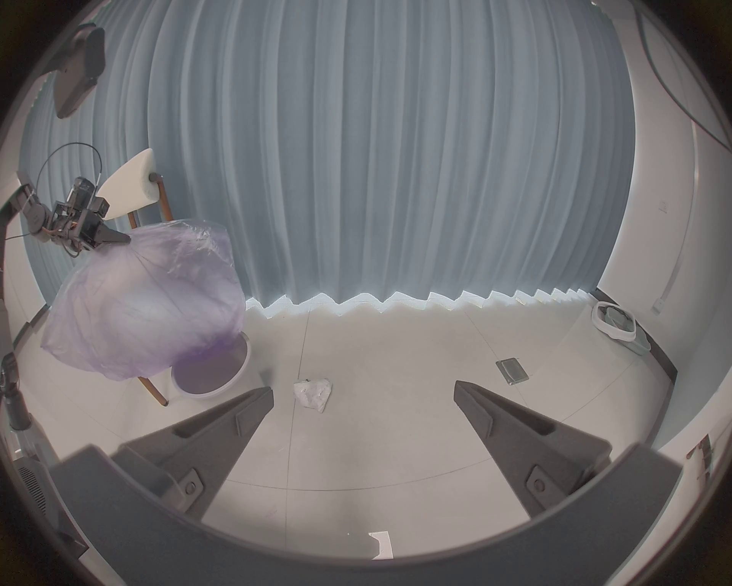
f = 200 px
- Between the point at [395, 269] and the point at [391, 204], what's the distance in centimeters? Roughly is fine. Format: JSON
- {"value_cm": 30}
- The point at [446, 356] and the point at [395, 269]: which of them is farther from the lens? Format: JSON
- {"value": "point at [395, 269]"}
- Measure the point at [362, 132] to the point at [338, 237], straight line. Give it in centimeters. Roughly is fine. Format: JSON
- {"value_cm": 40}
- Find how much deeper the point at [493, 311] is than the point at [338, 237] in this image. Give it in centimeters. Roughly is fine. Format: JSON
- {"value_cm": 14}
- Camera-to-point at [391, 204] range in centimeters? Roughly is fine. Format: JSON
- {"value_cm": 70}
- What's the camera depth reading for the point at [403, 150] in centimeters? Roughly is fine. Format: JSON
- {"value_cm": 59}
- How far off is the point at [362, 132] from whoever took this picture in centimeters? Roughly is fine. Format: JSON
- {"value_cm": 57}
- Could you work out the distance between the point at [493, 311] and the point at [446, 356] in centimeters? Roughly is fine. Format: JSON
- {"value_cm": 42}
